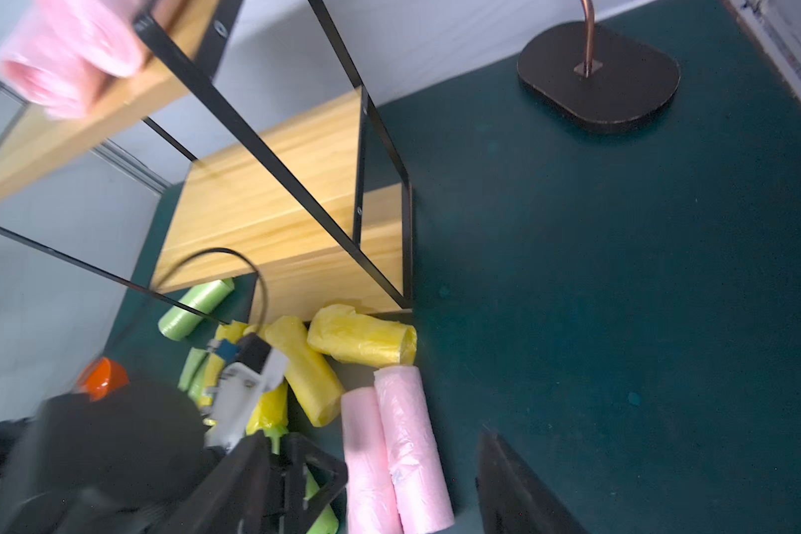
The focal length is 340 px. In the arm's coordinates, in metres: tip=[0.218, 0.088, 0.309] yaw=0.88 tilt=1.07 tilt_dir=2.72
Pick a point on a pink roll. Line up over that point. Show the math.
Pink roll: at (426, 512)
Going straight down, the gripper lands at: (501, 478)
Offset right in the picture: about -0.068 m
Offset up in the picture: about -0.026 m
Picture right, in the arm's axes = (cos(yaw), sin(yaw)) = (cos(0.88), sin(0.88)) = (0.637, 0.771)
Picture up, in the arm's axes = (-sin(yaw), cos(yaw)) = (-0.771, 0.637)
Move = offset right * picture right + offset up * picture up = -0.068 * (0.637, 0.771) + (-0.026) * (-0.771, 0.637) = (-0.023, -0.069) m
Goal = tip + move = (0.218, 0.088) + (-0.023, -0.069) = (0.195, 0.019) m
Distance to move = sqrt((-0.023)^2 + (-0.069)^2) = 0.073 m
Already lined up (within 0.02 m)? 0.073 >= 0.02, so no
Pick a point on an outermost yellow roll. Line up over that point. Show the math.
Outermost yellow roll: at (349, 336)
Going straight down, the gripper lands at: (501, 478)
Offset right in the picture: about -0.143 m
Offset up in the picture: about 0.139 m
Picture right, in the arm's axes = (cos(yaw), sin(yaw)) = (cos(0.88), sin(0.88)) = (0.637, 0.771)
Picture up, in the arm's axes = (-sin(yaw), cos(yaw)) = (-0.771, 0.637)
Move = offset right * picture right + offset up * picture up = -0.143 * (0.637, 0.771) + 0.139 * (-0.771, 0.637) = (-0.198, -0.022) m
Goal = tip + move = (0.218, 0.088) + (-0.198, -0.022) = (0.020, 0.066) m
Distance to move = sqrt((-0.198)^2 + (-0.022)^2) = 0.199 m
Already lined up (within 0.02 m)? 0.199 >= 0.02, so no
